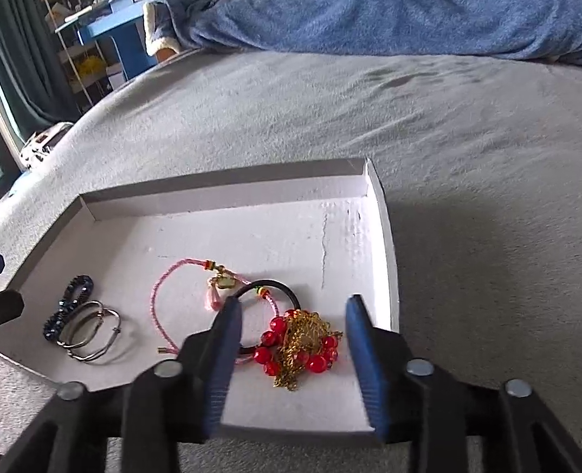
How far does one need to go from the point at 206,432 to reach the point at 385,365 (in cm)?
4.7

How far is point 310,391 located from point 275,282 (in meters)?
0.07

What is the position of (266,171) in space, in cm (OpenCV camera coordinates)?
(-1.9, -5.0, 25.7)

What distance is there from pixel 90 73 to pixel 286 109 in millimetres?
1968

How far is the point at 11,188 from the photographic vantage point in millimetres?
1465

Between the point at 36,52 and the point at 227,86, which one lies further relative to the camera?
the point at 36,52

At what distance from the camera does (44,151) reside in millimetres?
1229

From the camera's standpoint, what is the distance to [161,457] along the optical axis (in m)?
0.05

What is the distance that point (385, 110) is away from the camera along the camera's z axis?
0.39 metres

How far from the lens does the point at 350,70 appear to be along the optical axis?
55.1cm

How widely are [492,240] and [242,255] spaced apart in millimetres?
182

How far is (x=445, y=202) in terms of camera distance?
9.75 inches

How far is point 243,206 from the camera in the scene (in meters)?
0.28

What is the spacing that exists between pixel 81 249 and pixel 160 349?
0.17m

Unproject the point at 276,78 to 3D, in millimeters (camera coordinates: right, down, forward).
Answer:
(-26, -288, 563)

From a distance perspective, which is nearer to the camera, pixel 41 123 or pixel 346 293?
pixel 346 293

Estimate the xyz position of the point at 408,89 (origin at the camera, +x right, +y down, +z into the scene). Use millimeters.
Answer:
(172, -213, 432)

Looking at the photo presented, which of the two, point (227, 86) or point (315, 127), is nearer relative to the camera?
point (315, 127)

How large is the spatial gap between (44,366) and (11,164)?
208.8cm

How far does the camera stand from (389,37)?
0.66m

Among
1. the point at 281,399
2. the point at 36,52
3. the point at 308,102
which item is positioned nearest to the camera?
the point at 281,399

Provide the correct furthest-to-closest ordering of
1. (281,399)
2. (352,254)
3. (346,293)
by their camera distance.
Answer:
(352,254) → (346,293) → (281,399)

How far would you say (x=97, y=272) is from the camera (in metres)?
0.26
